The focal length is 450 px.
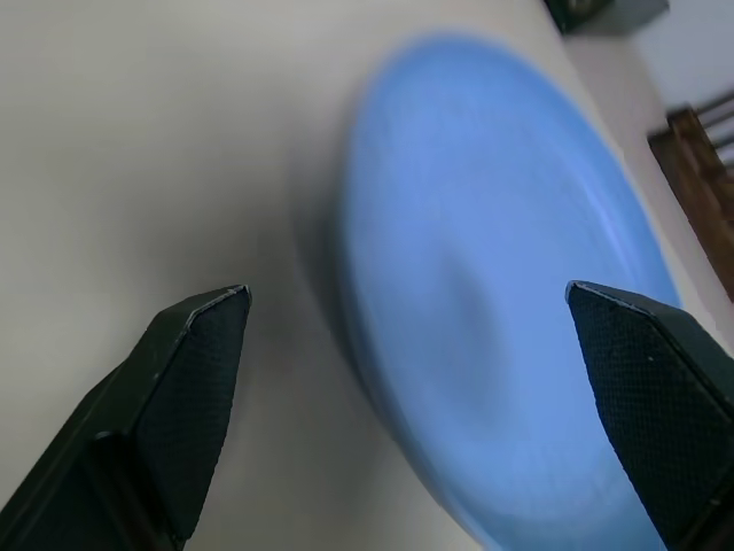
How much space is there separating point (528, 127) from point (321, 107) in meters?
0.120

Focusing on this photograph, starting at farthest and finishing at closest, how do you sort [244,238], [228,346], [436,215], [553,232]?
[553,232]
[436,215]
[244,238]
[228,346]

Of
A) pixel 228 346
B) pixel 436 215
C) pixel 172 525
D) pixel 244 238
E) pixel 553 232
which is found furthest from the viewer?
pixel 553 232

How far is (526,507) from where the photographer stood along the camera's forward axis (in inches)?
5.65

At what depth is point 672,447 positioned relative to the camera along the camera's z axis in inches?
2.64

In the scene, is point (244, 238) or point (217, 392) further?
point (244, 238)

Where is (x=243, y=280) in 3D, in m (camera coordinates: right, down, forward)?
(-0.030, 0.002, 0.115)

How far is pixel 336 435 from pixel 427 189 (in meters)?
0.092

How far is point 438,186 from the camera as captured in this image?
6.64 inches

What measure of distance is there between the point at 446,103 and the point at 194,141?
107 millimetres

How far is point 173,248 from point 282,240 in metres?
0.029

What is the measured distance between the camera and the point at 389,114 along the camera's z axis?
0.159 meters

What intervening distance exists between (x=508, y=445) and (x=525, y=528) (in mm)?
25

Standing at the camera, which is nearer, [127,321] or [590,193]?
[127,321]

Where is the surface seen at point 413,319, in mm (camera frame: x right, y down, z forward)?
(16, 14, 139)

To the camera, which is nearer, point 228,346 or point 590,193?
point 228,346

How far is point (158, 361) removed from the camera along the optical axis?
6.5cm

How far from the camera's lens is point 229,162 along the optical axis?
125mm

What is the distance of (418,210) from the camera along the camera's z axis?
0.157 metres

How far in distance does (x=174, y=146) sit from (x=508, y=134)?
15.4 centimetres

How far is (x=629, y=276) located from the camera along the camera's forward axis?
239 millimetres

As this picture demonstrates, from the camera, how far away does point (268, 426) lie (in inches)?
4.02

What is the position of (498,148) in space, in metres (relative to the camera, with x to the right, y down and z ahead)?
(0.062, -0.057, 0.205)
